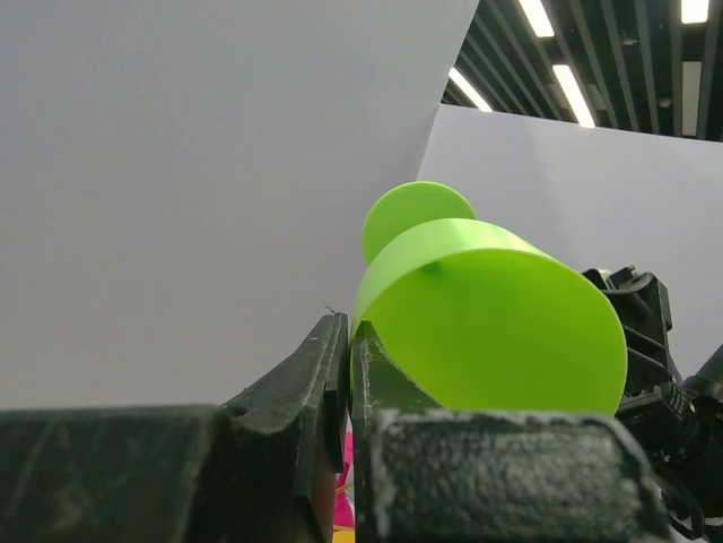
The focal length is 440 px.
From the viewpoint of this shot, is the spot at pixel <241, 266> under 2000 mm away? yes
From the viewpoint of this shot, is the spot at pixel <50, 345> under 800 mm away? yes
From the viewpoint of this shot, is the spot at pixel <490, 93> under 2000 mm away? no
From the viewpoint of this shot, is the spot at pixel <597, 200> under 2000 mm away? yes
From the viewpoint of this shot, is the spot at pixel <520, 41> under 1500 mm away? no
